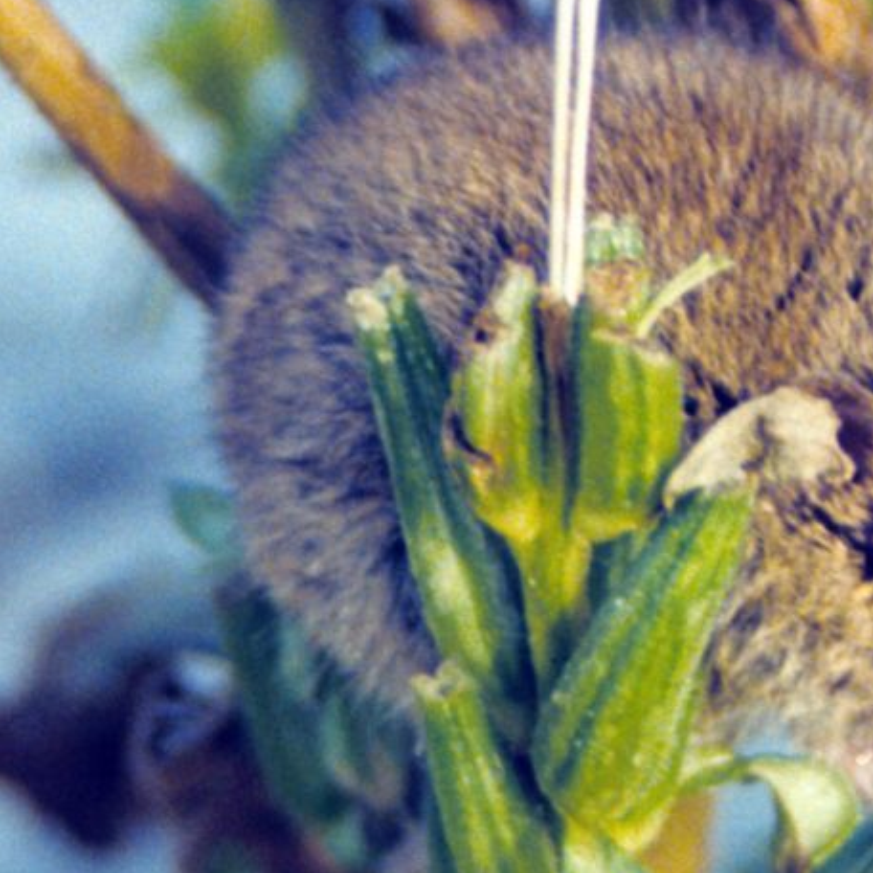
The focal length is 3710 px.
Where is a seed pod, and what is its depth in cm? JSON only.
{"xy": [437, 492], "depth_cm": 26.0}
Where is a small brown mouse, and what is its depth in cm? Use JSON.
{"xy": [806, 305], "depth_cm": 30.0}
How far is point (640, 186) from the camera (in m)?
0.29
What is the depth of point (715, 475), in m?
0.25
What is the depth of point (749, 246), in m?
0.30
